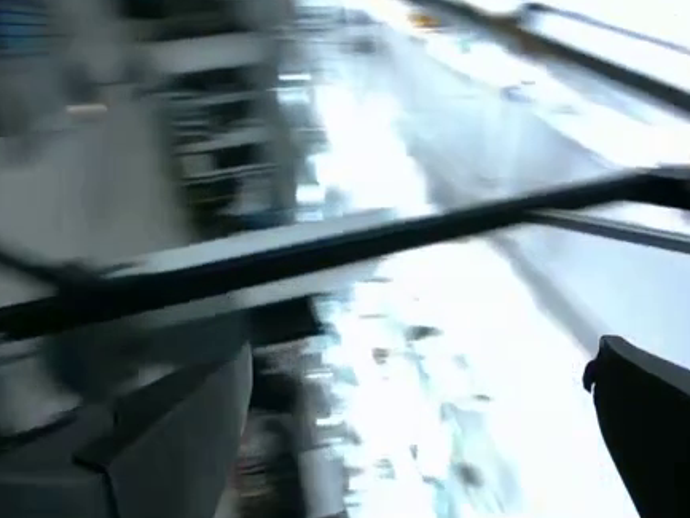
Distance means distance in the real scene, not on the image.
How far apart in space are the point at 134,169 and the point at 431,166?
2.551 metres

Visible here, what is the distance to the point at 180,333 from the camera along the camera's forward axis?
8.309ft

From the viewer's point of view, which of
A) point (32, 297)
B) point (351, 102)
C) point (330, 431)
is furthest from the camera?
point (351, 102)

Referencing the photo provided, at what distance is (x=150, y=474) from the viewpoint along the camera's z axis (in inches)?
2.72

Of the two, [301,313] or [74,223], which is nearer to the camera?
[74,223]

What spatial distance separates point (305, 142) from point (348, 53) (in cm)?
88.6

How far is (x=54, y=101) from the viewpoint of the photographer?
1142 millimetres

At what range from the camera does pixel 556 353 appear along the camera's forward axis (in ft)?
9.806

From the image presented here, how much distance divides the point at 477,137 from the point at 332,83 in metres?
1.789

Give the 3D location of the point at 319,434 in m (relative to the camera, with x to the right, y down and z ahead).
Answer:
(-0.189, 1.340, 3.933)

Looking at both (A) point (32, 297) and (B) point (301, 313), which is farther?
(B) point (301, 313)

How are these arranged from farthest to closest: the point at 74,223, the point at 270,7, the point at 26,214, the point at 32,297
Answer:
the point at 270,7 > the point at 74,223 > the point at 26,214 > the point at 32,297

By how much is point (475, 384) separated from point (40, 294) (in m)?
3.406

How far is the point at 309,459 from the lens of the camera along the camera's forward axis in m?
3.845

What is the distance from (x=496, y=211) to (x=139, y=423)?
0.662 m

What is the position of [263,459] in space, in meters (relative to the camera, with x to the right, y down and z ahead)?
(-0.584, 1.456, 3.742)

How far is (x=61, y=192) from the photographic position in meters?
3.186

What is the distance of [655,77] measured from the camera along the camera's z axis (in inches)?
50.72

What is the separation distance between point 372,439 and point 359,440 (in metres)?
0.104

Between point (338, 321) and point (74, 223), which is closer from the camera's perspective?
point (74, 223)

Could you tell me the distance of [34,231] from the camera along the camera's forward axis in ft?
9.050

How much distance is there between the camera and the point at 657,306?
89.13 inches

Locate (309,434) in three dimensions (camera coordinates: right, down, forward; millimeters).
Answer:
(-261, 1332, 3913)
